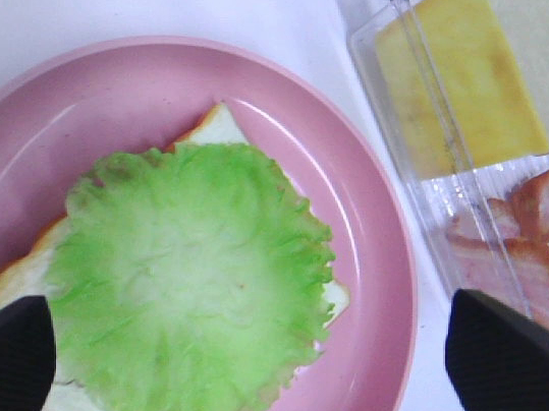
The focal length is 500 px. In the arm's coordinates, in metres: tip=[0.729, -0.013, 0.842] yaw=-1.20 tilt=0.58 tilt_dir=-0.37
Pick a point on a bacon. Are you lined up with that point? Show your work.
Bacon: pixel (545, 202)
Where the gripper would land: (165, 288)
Error right in the image ~ 0.259 m
Error up in the image ~ 0.041 m
Image right, in the arm's axes = (cos(yaw), sin(yaw)) = (cos(-1.20), sin(-1.20)) = (0.362, -0.932)
Image up, in the arm's axes = (-sin(yaw), cos(yaw)) = (0.932, 0.362)
Move = error right * image right + error up * image up = 0.259 * (0.362, -0.932) + 0.041 * (0.932, 0.362) = (0.132, -0.227) m
Target = tip + move = (0.729, -0.013) + (0.132, -0.227) = (0.861, -0.240) m
Distance to move = sqrt(0.132**2 + (-0.227)**2) = 0.263 m
Lined up (within 0.02 m)? 0.263 >= 0.02, so no
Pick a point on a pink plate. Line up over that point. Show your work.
Pink plate: pixel (131, 94)
Where the gripper would land: (165, 288)
Error right in the image ~ -0.010 m
Error up in the image ~ 0.078 m
Image right, in the arm's axes = (cos(yaw), sin(yaw)) = (cos(-1.20), sin(-1.20)) = (0.362, -0.932)
Image up, in the arm's axes = (-sin(yaw), cos(yaw)) = (0.932, 0.362)
Move = error right * image right + error up * image up = -0.010 * (0.362, -0.932) + 0.078 * (0.932, 0.362) = (0.069, 0.038) m
Target = tip + move = (0.729, -0.013) + (0.069, 0.038) = (0.798, 0.025) m
Distance to move = sqrt(0.069**2 + 0.038**2) = 0.079 m
Lined up before the move (within 0.02 m)? 0.079 >= 0.02, so no
